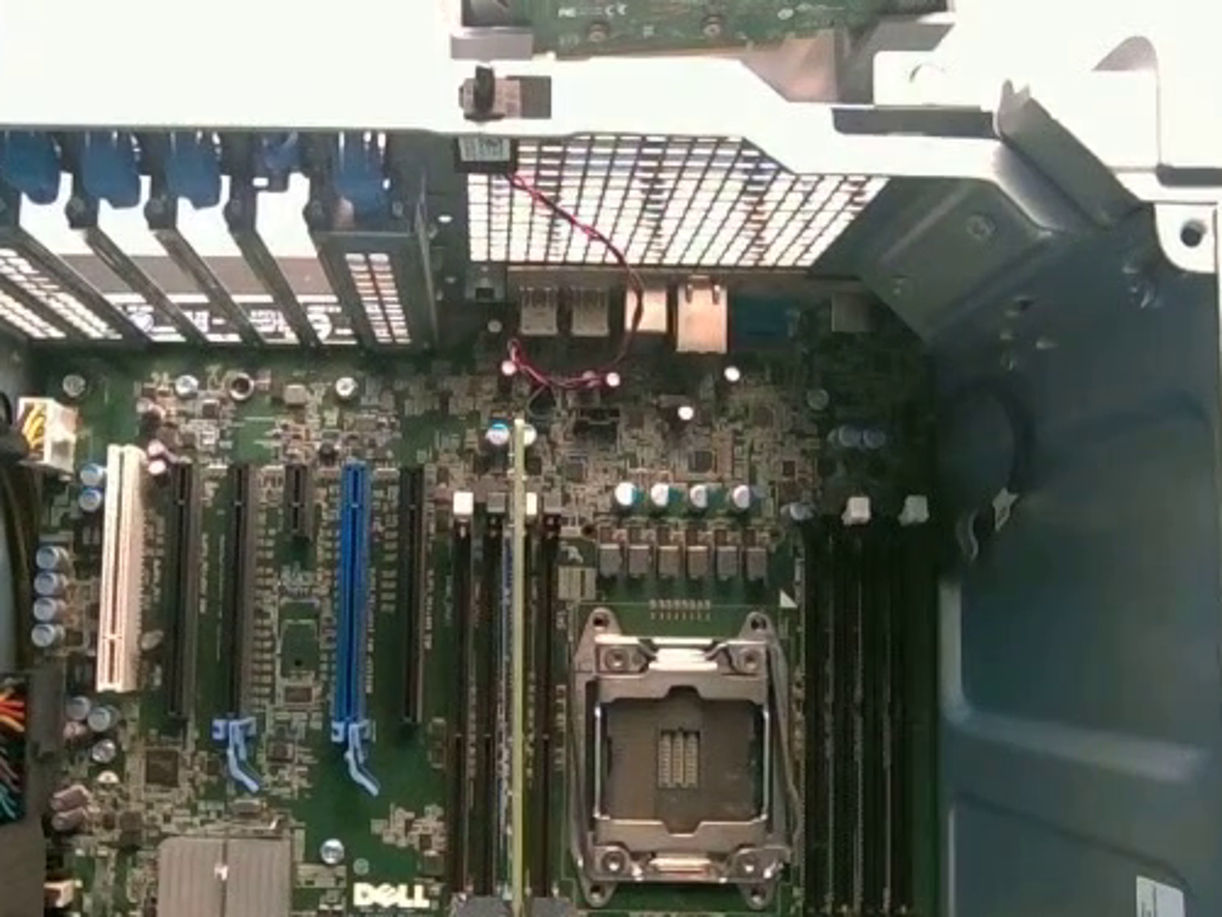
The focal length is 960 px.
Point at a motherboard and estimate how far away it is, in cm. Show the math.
Pixel: (428, 632)
Opposite edges: (69, 716), (931, 676)
Apparent span = √((931 − 69)² + (716 − 676)²) = 863 px
Actual span ≈ 30.4 cm
Distance = focal length × actual span / apparent span = 960 × 30.4 / 863 = 33.8 cm
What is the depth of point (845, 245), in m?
0.291
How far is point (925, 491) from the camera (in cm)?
34.2
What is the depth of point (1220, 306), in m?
0.198
